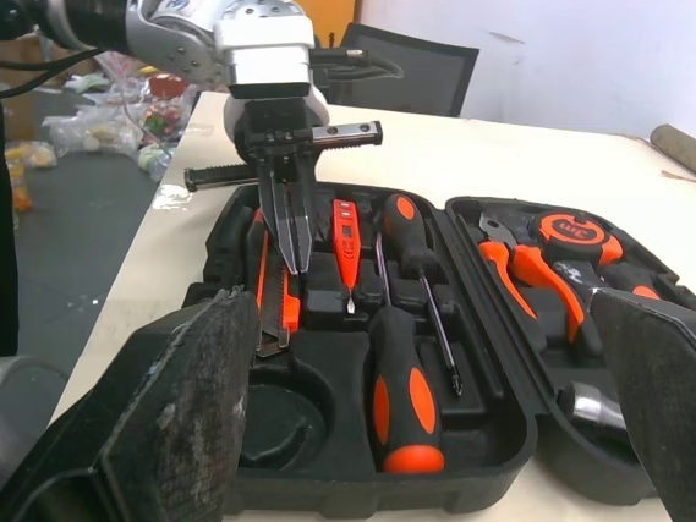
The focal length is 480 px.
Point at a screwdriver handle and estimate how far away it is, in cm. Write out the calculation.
Position in the image: (406, 417)
Edges: (373, 392), (429, 386)
Size in the image = √((429 - 373)² + (392 - 386)²) = 56 px
Physical size ≈ 2.4 cm
Distance = focal length · physical size / size in the image = 480 · 2.4 / 56 = 20.6 cm
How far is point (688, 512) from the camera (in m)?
0.068
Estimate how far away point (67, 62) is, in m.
0.344
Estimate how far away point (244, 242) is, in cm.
28.2
